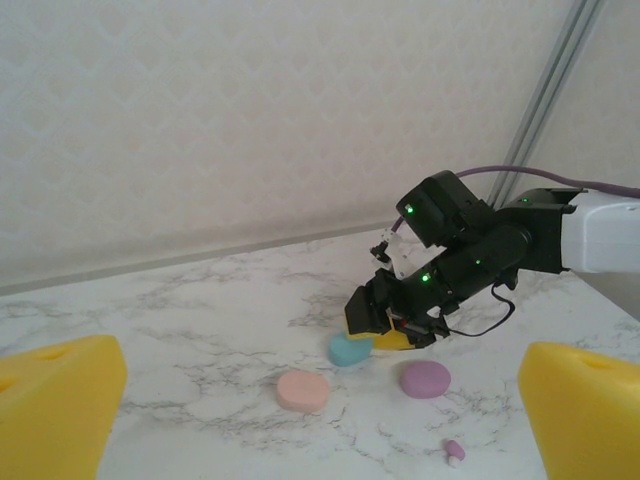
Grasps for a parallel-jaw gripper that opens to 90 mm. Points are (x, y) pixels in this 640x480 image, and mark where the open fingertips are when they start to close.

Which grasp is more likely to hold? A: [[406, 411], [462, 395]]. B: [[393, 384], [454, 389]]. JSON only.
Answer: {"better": "B", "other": "slips"}

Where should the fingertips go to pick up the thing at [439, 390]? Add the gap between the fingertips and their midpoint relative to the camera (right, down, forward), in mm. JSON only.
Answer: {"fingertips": [[419, 409], [428, 359]], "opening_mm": 78, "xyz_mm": [133, 180, 485]}

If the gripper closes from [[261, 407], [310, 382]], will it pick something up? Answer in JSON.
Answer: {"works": false, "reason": "finger_hits_object"}

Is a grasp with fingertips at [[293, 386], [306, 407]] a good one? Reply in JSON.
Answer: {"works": false, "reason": "too_narrow"}

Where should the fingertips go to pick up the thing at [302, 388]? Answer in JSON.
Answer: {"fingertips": [[280, 423], [323, 372]]}

